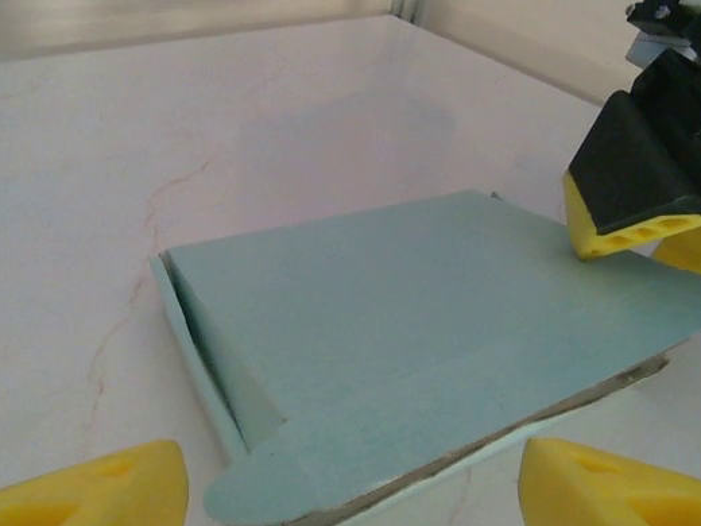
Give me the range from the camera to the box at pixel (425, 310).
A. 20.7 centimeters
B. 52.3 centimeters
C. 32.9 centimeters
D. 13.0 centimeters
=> A
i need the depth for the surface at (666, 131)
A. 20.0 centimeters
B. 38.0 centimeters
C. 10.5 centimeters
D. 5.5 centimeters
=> A
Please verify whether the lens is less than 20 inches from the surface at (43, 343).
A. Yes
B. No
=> A
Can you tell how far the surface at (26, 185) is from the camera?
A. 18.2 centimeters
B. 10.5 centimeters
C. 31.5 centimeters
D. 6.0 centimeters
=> C
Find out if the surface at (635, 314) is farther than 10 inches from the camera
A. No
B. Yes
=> A
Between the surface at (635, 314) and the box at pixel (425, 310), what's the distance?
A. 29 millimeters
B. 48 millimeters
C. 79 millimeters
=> C
